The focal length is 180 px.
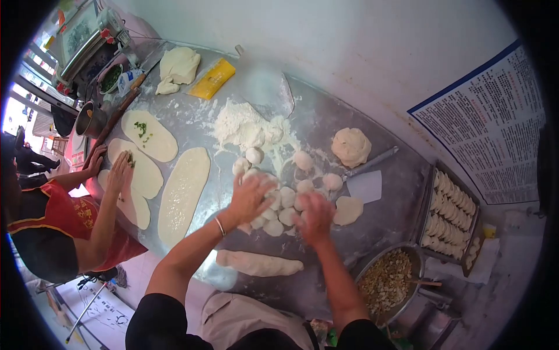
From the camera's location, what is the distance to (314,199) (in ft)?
1.58

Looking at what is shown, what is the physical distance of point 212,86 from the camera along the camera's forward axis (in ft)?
1.73

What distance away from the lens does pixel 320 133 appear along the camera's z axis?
0.57m

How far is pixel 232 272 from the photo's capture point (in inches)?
19.91

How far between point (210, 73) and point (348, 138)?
0.51m

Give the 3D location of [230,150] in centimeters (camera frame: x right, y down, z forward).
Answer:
(-14.1, -6.3, 54.2)

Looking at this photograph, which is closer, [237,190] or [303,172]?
[237,190]

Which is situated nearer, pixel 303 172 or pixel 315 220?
pixel 315 220

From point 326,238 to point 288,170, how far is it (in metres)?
0.23

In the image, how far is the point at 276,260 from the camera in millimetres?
486

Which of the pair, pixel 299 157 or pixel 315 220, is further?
pixel 299 157

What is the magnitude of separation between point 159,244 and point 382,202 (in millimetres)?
800

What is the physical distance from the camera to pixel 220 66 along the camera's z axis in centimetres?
54.2

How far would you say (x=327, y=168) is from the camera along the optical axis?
22.22 inches

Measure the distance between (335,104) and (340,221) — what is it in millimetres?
401

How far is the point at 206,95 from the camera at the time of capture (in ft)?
1.73

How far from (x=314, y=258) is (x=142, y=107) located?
0.81m

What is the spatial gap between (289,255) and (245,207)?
226mm

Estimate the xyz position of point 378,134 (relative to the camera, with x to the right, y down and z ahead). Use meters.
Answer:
(0.387, -0.140, 0.596)

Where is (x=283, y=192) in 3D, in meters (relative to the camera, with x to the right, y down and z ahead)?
(0.019, 0.063, 0.519)

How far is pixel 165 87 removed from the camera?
49.6 cm
